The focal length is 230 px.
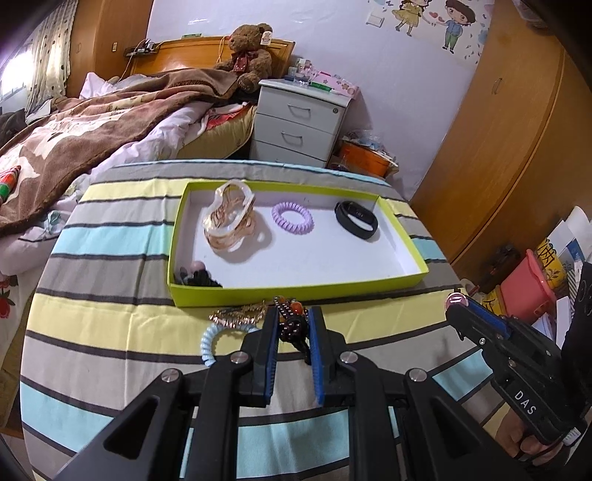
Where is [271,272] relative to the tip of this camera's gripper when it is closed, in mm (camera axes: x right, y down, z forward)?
(-21, -17, 93)

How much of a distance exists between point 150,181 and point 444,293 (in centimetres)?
45.8

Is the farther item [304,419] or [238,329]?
[238,329]

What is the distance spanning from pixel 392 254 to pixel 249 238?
7.40 inches

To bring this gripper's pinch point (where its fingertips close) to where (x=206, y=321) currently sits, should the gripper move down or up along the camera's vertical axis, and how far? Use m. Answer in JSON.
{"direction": "down", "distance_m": 0.022}

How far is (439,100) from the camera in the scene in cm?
90.3

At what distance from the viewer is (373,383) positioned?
63 mm

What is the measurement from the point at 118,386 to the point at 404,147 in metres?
1.56

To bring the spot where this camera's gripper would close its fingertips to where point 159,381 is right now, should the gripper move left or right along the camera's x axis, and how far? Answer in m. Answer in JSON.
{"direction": "left", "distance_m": 0.047}

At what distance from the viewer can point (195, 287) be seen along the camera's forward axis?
15.9 cm

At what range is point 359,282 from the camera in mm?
203

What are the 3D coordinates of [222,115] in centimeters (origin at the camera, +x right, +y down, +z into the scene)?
(-29.7, -58.8, 80.1)

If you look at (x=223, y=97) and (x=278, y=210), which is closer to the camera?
(x=278, y=210)

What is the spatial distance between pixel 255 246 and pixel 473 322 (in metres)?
0.21

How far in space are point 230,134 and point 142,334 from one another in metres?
0.90

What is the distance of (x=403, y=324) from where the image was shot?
8.65 inches

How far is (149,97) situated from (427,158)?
1572 mm

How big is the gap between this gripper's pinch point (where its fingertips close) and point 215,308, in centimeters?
8.7

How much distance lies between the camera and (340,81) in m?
0.93

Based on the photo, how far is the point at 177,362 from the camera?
14.7cm

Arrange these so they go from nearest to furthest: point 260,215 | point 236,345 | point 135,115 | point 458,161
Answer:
1. point 236,345
2. point 260,215
3. point 135,115
4. point 458,161

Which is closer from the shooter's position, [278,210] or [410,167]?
[278,210]

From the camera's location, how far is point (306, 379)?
0.539 ft

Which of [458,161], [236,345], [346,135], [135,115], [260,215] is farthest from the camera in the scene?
[346,135]

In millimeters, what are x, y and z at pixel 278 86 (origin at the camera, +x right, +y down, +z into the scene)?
(-59, -711, 773)

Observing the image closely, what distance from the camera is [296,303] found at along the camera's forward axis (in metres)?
0.13

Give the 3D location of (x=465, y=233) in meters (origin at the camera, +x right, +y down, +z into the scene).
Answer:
(0.635, -0.077, 0.659)
